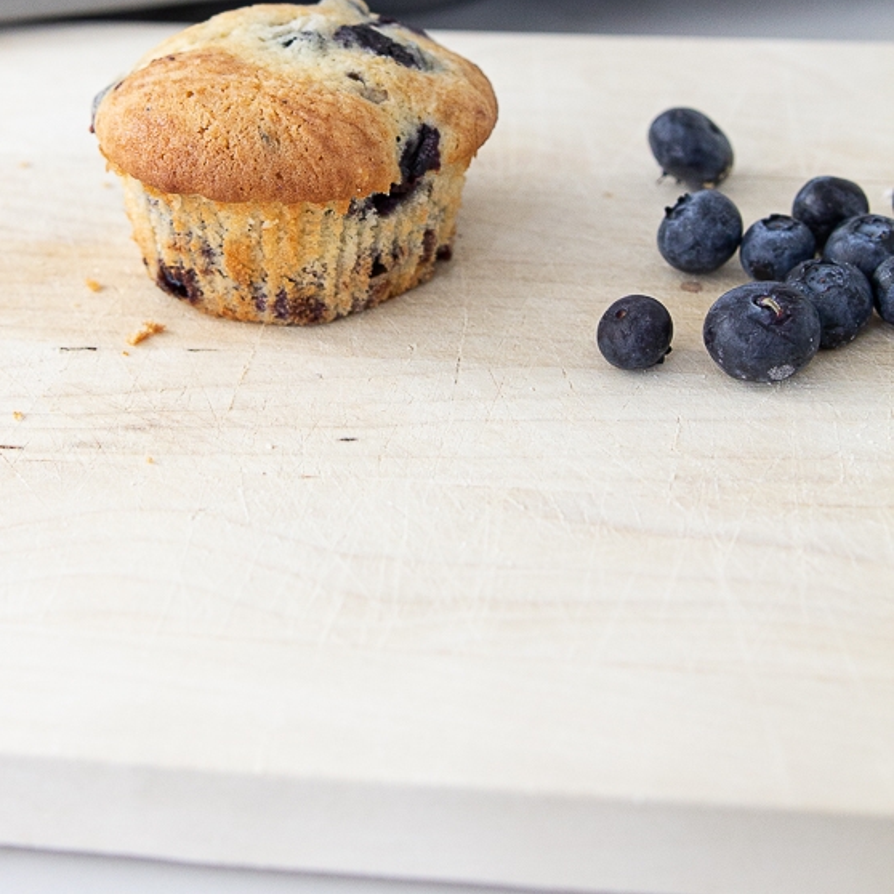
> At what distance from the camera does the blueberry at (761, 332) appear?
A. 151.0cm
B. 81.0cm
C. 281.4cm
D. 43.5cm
D. 43.5cm
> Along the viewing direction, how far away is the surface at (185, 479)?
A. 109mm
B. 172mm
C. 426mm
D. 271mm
C. 426mm
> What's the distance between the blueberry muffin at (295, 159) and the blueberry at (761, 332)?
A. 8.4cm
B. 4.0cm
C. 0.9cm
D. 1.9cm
A. 8.4cm
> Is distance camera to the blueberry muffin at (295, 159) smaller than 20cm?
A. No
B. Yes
A. No
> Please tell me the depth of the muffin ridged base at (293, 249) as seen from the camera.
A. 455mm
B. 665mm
A. 455mm
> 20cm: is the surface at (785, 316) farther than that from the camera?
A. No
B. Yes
B. Yes
